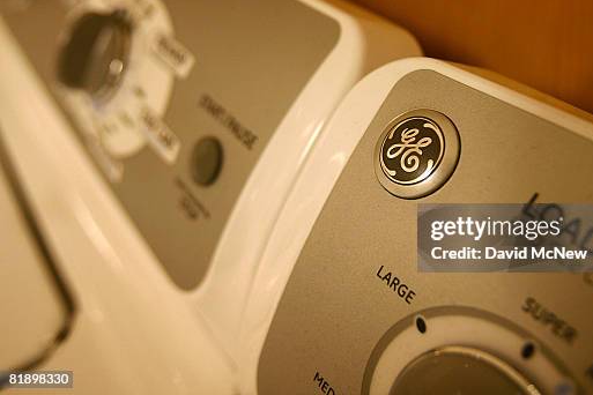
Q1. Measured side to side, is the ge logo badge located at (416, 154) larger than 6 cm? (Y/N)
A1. N

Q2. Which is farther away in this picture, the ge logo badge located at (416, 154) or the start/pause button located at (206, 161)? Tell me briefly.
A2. The start/pause button, by depth.

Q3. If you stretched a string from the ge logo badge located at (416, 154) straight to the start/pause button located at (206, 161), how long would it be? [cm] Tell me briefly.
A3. 9.4 cm or so.

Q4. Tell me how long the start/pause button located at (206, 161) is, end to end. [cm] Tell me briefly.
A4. Best guess, 2.0 cm.

